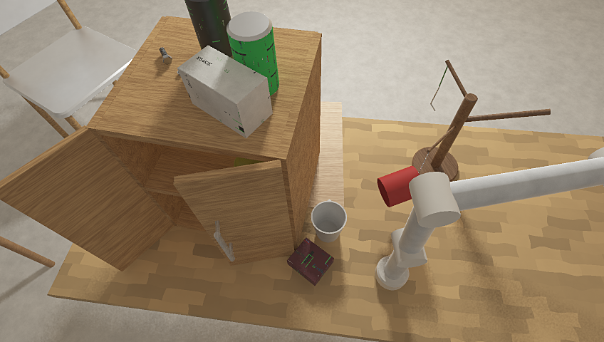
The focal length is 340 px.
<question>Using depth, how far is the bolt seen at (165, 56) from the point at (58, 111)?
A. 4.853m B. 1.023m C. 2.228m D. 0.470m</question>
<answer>B</answer>
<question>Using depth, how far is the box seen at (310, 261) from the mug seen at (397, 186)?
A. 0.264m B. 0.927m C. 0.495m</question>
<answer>A</answer>
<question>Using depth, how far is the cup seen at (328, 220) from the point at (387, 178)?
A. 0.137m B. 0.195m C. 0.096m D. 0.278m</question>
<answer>B</answer>
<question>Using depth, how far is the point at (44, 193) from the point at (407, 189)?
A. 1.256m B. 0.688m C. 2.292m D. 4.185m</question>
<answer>B</answer>
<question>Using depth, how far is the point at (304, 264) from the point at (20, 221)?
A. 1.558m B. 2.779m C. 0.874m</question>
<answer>A</answer>
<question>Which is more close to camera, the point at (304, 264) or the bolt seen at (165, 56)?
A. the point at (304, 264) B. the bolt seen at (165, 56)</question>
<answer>B</answer>
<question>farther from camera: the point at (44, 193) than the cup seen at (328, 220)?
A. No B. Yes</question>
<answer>A</answer>
